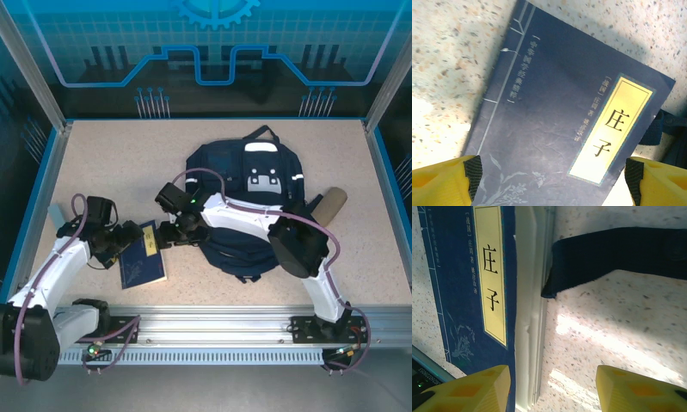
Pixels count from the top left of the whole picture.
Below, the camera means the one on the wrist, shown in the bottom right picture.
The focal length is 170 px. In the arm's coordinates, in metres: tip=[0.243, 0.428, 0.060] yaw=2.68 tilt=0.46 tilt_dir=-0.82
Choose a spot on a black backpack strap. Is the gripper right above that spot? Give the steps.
Black backpack strap: at (618, 253)
Going straight down, the gripper lands at: (577, 337)
Error right in the picture ≈ 0.025 m
Error up in the picture ≈ 0.063 m
Picture right, in the arm's axes = (cos(yaw), sin(yaw)) = (cos(2.68), sin(2.68)) = (-0.895, 0.445)
Picture up, in the arm's axes = (-sin(yaw), cos(yaw)) = (-0.445, -0.895)
Move = error right × picture right + error up × picture up = 0.025 × (-0.895, 0.445) + 0.063 × (-0.445, -0.895) = (-0.050, -0.045) m
Target = tip + move = (0.243, 0.428) + (-0.050, -0.045) = (0.193, 0.383) m
Length of the move = √((-0.050)² + (-0.045)²) = 0.067 m
Lined up (within 0.02 m)? 0.067 ≥ 0.02, so no
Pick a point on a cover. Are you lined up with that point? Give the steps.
Cover: at (455, 292)
Going straight down, the gripper lands at: (577, 337)
Error right in the picture ≈ -0.111 m
Error up in the picture ≈ 0.032 m
Picture right, in the arm's axes = (cos(yaw), sin(yaw)) = (cos(2.68), sin(2.68)) = (-0.895, 0.445)
Picture up, in the arm's axes = (-sin(yaw), cos(yaw)) = (-0.445, -0.895)
Move = error right × picture right + error up × picture up = -0.111 × (-0.895, 0.445) + 0.032 × (-0.445, -0.895) = (0.085, -0.078) m
Target = tip + move = (0.243, 0.428) + (0.085, -0.078) = (0.328, 0.350) m
Length of the move = √(0.085² + (-0.078)²) = 0.115 m
Lined up (within 0.02 m)? 0.115 ≥ 0.02, so no
